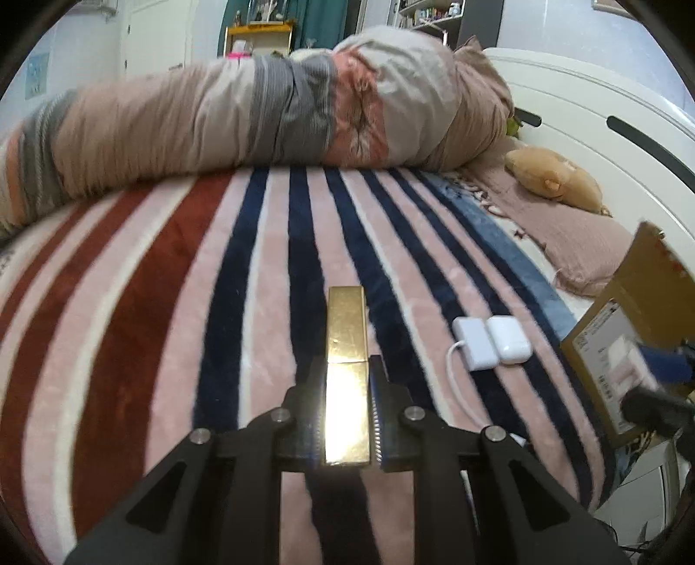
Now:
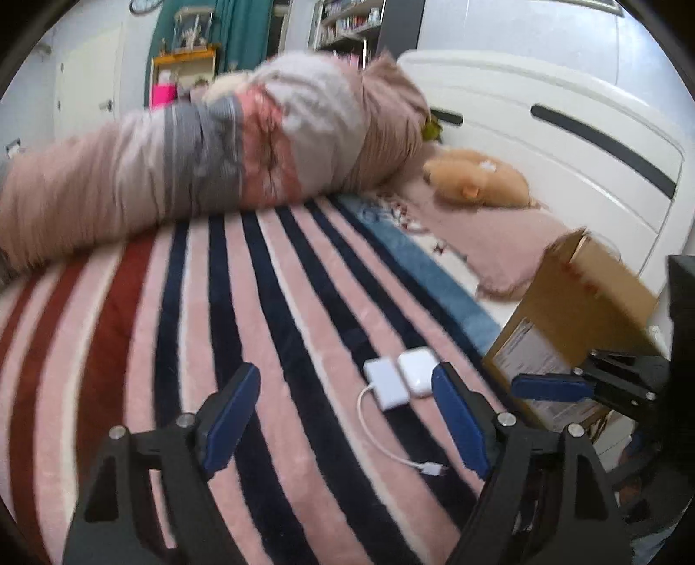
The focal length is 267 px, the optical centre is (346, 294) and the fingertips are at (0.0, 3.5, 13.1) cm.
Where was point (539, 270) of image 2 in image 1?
[630, 249]
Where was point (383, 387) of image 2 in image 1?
[474, 345]
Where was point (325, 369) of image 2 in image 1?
[413, 318]
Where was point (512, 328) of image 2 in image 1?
[597, 309]
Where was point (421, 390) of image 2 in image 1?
[510, 356]
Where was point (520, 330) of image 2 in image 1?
[606, 310]
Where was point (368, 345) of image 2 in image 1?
[457, 304]
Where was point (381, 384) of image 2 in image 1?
[472, 342]
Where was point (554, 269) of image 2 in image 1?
[648, 243]
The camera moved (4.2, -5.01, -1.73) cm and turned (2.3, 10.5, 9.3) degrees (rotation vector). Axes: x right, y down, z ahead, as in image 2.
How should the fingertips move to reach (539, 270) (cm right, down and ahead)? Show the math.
Match in image 1: (630, 249)
Lens distortion: too large to triangulate
Depth ~ 18.7 cm
Right of the camera ~ 16.7 cm
Down from the camera ~ -2.1 cm
Offset = (right, down, depth) - fingertips = (16.7, -2.1, 18.7) - (0.0, 3.5, 13.1) = (16.7, -5.6, 5.6) cm
Between the fingers? no
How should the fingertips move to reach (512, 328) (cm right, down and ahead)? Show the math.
Match in image 1: (597, 309)
Lens distortion: too large to triangulate
Depth ~ 23.5 cm
Right of the camera ~ 17.0 cm
Down from the camera ~ 3.5 cm
Offset = (right, down, depth) - fingertips = (17.0, 3.5, 23.5) - (0.0, 3.5, 13.1) = (17.0, 0.0, 10.4) cm
Between the fingers? no
